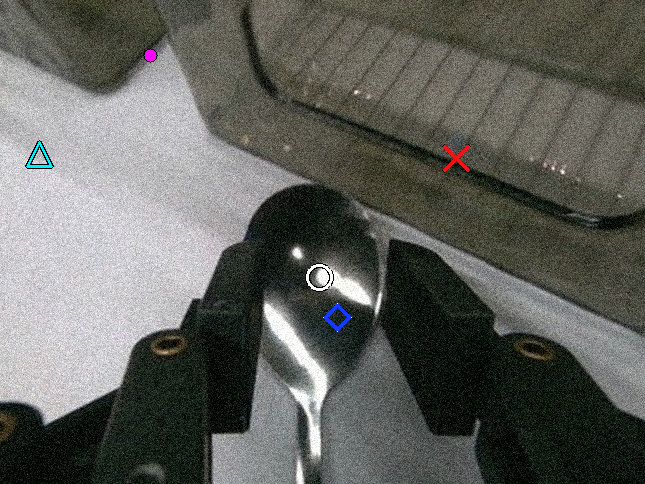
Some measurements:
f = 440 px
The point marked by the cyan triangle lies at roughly 14.6 cm from the camera.
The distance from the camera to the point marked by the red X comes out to 9.4 cm.
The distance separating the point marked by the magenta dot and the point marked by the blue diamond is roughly 13.3 cm.
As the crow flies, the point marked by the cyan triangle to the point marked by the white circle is 11.9 cm.
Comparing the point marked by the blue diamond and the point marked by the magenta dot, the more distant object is the point marked by the magenta dot.
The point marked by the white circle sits 9.3 cm from the camera.
